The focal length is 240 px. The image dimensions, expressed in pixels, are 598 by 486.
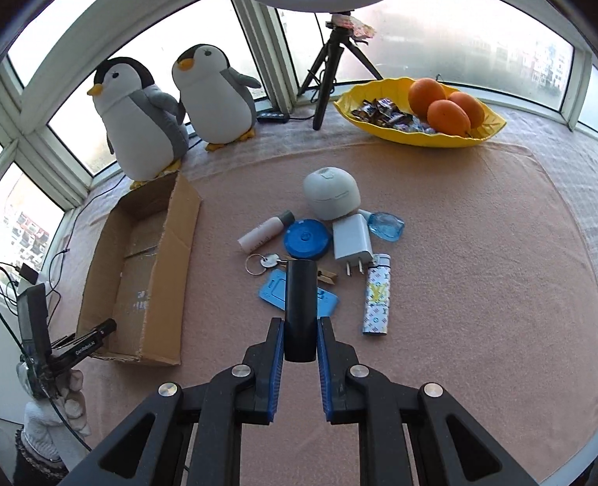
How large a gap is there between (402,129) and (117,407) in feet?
1.917

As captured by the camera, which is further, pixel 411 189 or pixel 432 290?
pixel 411 189

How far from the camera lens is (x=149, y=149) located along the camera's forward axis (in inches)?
15.34

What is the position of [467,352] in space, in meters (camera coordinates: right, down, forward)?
(0.161, 0.100, 0.171)

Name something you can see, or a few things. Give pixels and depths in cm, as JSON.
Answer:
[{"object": "lighter", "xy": [376, 294], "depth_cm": 21.5}]

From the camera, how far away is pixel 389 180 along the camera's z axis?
29.6cm

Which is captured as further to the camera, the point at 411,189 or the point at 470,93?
the point at 470,93

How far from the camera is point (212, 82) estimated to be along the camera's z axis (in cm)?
32.3

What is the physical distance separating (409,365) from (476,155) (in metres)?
0.334

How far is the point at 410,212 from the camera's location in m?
0.264

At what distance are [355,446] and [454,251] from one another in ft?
0.731

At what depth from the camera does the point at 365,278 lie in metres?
0.236

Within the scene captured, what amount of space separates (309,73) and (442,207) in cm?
33.6

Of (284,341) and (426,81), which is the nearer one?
(284,341)

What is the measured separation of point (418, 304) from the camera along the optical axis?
0.686 feet

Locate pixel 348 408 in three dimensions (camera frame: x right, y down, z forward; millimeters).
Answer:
(15, 51, 61)

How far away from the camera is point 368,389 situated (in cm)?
6.5

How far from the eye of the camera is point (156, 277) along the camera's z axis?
217 mm
